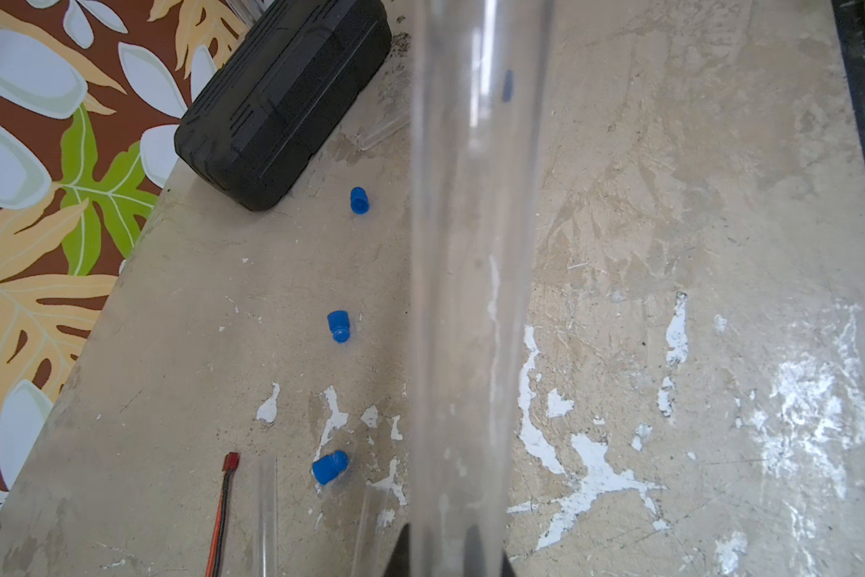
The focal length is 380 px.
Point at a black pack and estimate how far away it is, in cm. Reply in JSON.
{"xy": [265, 112], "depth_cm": 35.6}
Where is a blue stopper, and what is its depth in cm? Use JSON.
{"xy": [330, 464], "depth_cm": 25.5}
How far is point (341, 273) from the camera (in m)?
0.332
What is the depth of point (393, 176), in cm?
35.3
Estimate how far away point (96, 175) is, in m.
0.474
